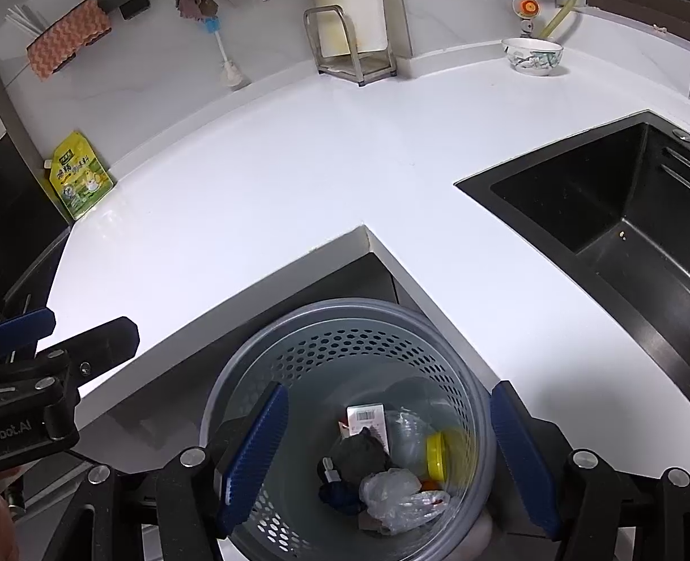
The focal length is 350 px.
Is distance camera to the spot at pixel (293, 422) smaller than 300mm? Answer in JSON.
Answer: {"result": false}
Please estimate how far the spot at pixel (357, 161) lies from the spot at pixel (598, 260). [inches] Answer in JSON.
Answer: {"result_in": 15.5}
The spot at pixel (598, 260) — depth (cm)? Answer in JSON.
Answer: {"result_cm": 43.8}
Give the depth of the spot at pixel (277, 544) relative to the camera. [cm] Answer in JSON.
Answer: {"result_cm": 24.0}
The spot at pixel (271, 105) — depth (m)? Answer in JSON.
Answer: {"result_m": 0.636}
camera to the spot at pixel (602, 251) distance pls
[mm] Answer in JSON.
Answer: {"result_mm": 446}
